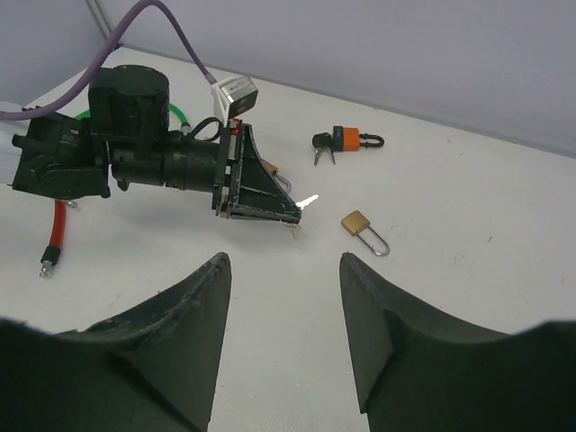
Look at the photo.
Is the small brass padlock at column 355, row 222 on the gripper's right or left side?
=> Looks like right.
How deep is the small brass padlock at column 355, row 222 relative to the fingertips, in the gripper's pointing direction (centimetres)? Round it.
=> Around 21 centimetres to go.
